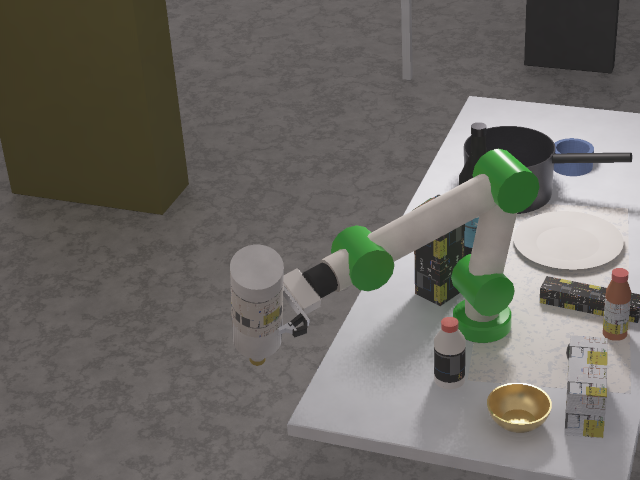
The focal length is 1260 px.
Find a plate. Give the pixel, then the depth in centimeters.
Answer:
[568, 240], 263.1 centimeters

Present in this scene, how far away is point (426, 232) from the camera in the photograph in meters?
2.22

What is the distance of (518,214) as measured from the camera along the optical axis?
2.74 m

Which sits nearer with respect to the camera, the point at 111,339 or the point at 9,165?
the point at 111,339

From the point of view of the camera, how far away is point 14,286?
387.3cm

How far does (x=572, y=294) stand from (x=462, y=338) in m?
0.32

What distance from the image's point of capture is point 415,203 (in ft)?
9.19

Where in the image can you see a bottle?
(256,301)

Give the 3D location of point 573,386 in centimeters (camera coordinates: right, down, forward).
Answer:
(42.3, 24.4, 209.5)

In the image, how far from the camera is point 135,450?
3.21 metres

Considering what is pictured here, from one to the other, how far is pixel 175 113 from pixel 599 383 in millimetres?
2369

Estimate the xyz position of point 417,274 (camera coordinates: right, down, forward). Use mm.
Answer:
(192, 68, 2473)

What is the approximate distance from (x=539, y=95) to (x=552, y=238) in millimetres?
2239

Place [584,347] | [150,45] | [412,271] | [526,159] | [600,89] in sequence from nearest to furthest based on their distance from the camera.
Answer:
[584,347], [412,271], [526,159], [150,45], [600,89]

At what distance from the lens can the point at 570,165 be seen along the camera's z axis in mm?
2849

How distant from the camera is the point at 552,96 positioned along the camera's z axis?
477.2 centimetres

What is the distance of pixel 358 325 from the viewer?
95.52 inches

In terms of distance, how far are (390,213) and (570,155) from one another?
145.3cm

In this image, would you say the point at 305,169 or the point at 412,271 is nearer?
the point at 412,271
